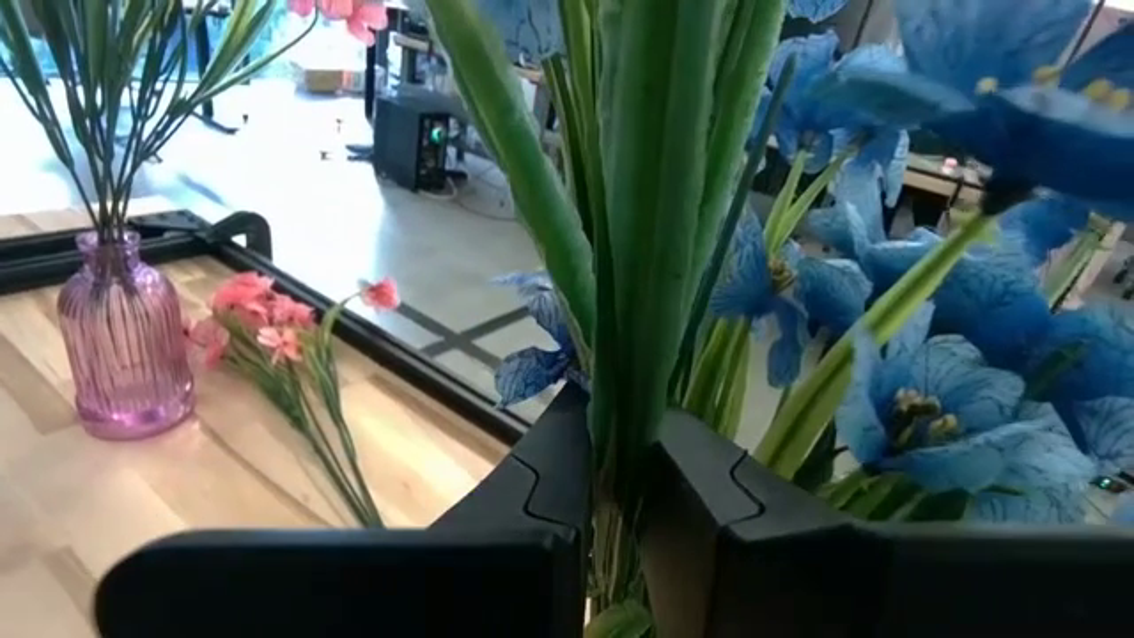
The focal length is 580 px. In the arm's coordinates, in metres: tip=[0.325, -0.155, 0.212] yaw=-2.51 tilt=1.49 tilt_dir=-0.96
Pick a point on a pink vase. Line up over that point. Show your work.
Pink vase: at (119, 307)
Where the gripper would land: below the picture
Offset right in the picture ≈ -0.260 m
Offset up in the picture ≈ 0.220 m
Picture right, in the arm's axes = (cos(yaw), sin(yaw)) = (cos(-2.51), sin(-2.51)) = (-0.807, -0.590)
Picture up, in the arm's axes = (-sin(yaw), cos(yaw)) = (0.590, -0.807)
Move = offset right × picture right + offset up × picture up = -0.260 × (-0.807, -0.590) + 0.220 × (0.590, -0.807) = (0.340, -0.024) m
New position = tip + move = (0.325, -0.155) + (0.340, -0.024) = (0.665, -0.179) m
Length of the move = √(0.340² + (-0.024)²) = 0.341 m
Lined up to begin with (within 0.02 m)? 0.341 ≥ 0.02, so no
